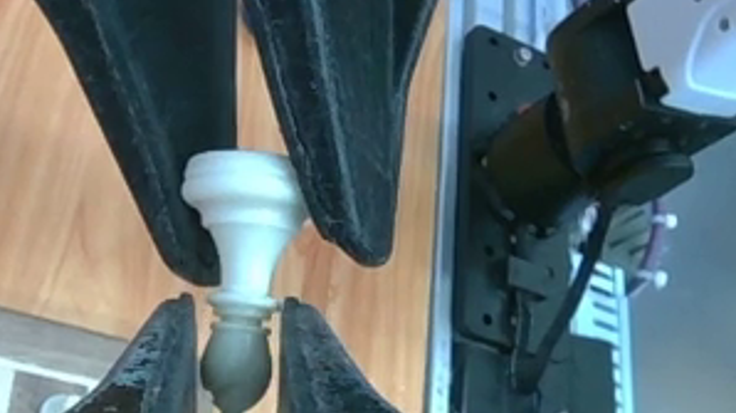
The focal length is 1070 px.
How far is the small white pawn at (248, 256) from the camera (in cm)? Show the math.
Physical size ~ 3.2 cm
Edges: (239, 152), (262, 393)
Size in pixels = sqrt((262 - 239)**2 + (393 - 152)**2) = 242 px
Depth = focal length * physical size / size in pixels = 1070 * 3.2 / 242 = 14.1 cm
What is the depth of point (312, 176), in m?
0.139
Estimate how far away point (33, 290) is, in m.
0.458
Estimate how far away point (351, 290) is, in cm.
53.3
